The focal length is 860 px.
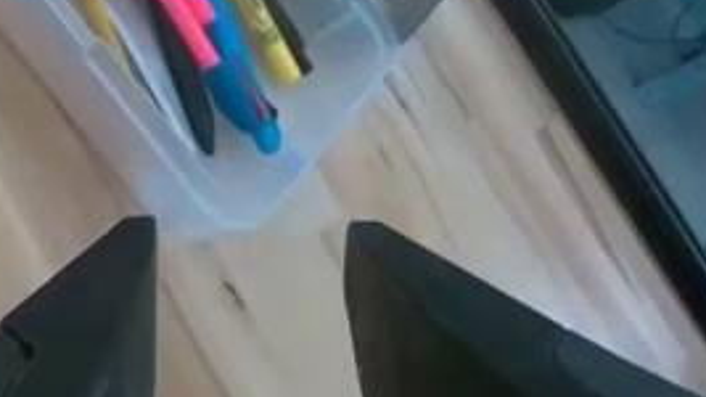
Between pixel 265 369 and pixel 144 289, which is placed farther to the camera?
pixel 265 369

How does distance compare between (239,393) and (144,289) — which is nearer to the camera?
(144,289)

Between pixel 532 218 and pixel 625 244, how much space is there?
85mm

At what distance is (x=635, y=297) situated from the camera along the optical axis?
0.498 metres

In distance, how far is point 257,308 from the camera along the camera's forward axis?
294mm

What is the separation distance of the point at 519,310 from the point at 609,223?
0.444m

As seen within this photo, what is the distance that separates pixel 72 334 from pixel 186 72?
22.8 centimetres

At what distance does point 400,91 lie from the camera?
413 mm

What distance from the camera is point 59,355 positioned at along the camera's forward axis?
6.7 centimetres

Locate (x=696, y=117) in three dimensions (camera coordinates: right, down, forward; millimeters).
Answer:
(1214, -306, 3406)

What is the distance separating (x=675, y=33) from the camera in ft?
10.543

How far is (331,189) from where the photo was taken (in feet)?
1.142

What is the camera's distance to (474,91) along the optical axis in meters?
0.465

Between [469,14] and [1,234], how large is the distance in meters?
0.333

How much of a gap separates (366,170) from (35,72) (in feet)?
0.508

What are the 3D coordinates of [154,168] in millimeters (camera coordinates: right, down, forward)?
(-59, -9, 249)

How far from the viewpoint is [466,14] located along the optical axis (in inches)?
19.50

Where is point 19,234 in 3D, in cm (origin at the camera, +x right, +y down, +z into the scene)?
(-9.4, 1.1, 23.4)

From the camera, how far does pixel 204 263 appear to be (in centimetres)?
28.3

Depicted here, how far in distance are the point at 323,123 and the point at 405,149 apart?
0.096 m
